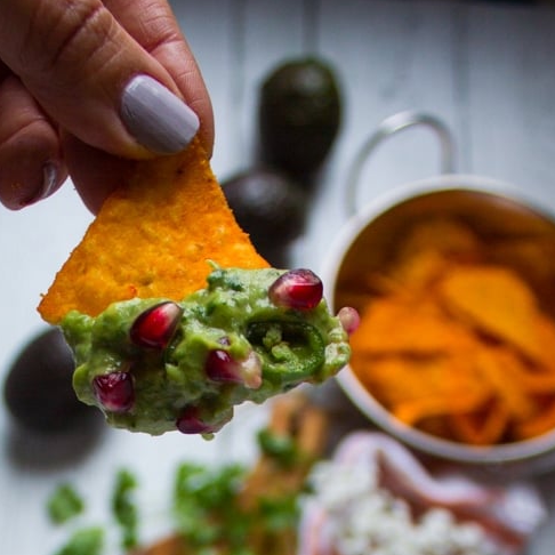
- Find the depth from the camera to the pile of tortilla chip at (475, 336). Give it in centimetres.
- approx. 111.1 cm
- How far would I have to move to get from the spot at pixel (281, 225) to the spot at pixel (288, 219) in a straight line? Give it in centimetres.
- approx. 0.6 cm
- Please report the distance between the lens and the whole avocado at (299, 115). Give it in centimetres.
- approx. 110.7 cm
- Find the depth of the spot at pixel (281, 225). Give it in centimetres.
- approx. 107.8 cm
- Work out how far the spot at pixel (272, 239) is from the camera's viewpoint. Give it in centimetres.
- approx. 107.9 cm
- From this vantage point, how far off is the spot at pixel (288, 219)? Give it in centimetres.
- approx. 108.1 cm
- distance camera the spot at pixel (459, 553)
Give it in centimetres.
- approx. 111.8 cm
